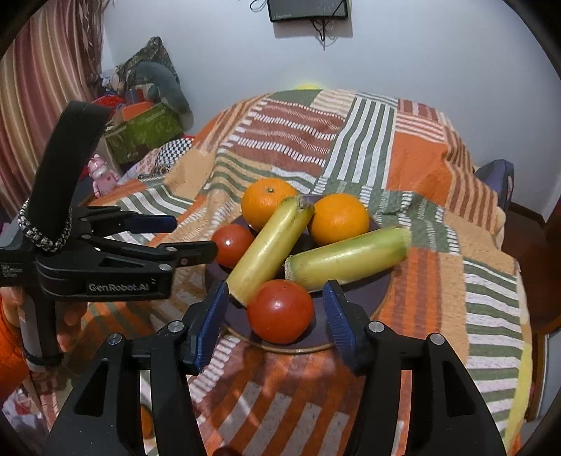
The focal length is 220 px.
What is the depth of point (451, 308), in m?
0.148
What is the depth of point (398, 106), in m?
0.399
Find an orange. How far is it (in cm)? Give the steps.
Position in the image: (263, 195)
Endpoints: (244, 218), (283, 180)
Apparent size = sqrt((283 - 244)^2 + (218 - 180)^2) = 54 px
Actual size ≈ 6.0 cm
Depth = focal length * actual size / apparent size = 220 * 6.0 / 54 = 24.4 cm
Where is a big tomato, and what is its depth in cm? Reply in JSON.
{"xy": [281, 307], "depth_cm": 14.2}
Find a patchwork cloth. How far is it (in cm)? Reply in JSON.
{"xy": [398, 154], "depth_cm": 29.8}
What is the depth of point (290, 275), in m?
0.175
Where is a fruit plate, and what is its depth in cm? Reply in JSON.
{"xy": [367, 292], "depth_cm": 17.3}
